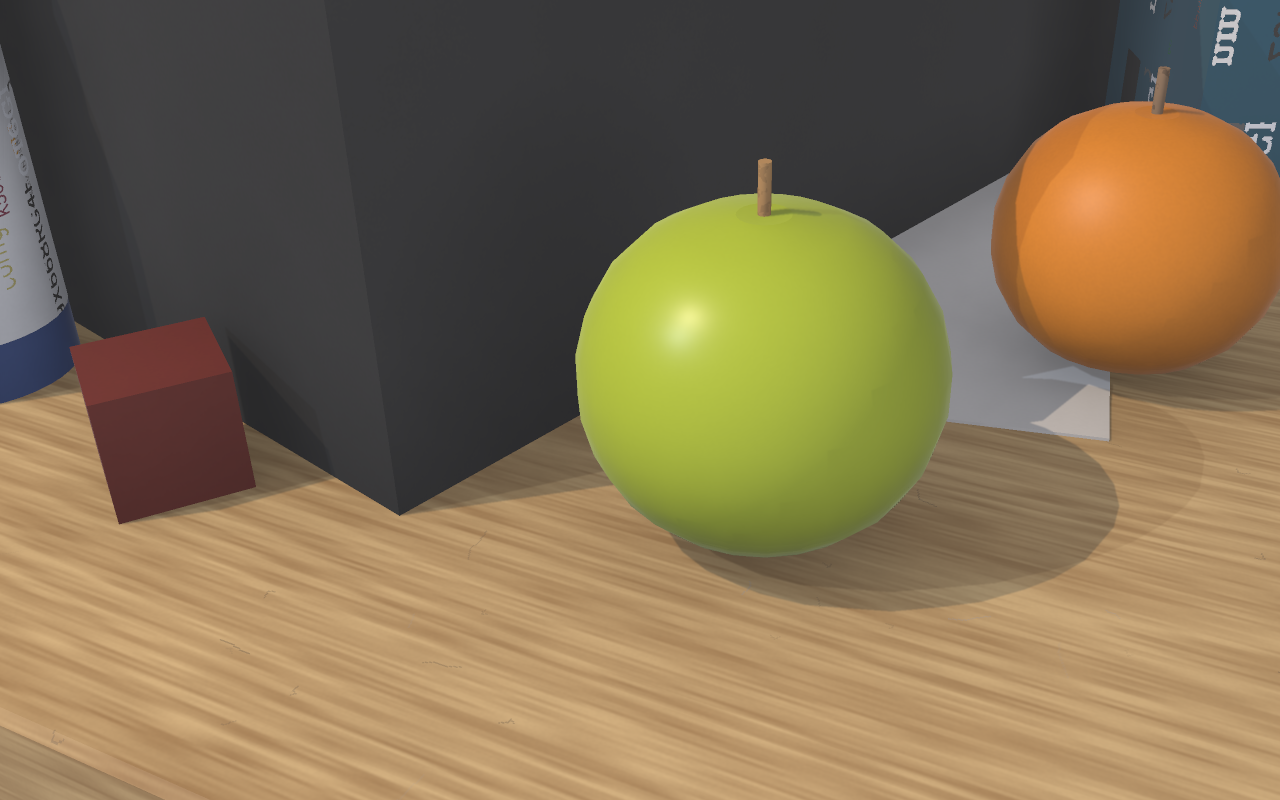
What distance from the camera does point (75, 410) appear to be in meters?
0.329

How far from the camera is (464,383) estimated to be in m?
0.288

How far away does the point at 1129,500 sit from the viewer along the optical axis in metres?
0.283

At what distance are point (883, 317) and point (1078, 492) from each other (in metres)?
0.078

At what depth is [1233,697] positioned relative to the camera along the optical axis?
9.13 inches

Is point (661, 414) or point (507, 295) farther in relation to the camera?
point (507, 295)

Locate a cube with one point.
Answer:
(164, 418)

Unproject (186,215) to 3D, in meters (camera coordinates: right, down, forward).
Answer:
(-0.100, -0.041, 0.299)

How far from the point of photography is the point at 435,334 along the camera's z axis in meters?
0.277

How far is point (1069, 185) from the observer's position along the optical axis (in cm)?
29.8

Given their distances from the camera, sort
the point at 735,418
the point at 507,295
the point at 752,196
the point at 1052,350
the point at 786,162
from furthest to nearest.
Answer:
the point at 786,162 → the point at 1052,350 → the point at 507,295 → the point at 752,196 → the point at 735,418

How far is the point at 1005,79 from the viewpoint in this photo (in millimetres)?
419

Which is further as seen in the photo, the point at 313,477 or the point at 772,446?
the point at 313,477

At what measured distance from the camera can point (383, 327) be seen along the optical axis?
0.872ft

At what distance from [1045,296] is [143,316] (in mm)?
216

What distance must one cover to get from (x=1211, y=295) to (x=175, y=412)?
220 millimetres

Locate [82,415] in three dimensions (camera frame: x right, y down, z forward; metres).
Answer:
(-0.134, 0.004, 0.326)

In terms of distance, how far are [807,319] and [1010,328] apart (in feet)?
0.442
